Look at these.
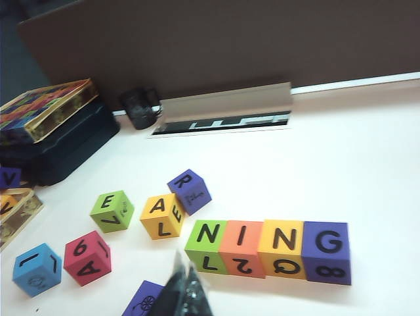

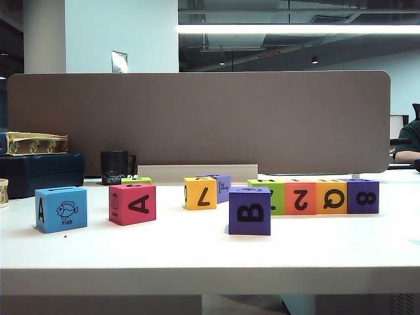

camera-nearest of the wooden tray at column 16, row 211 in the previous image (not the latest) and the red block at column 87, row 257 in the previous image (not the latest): red block
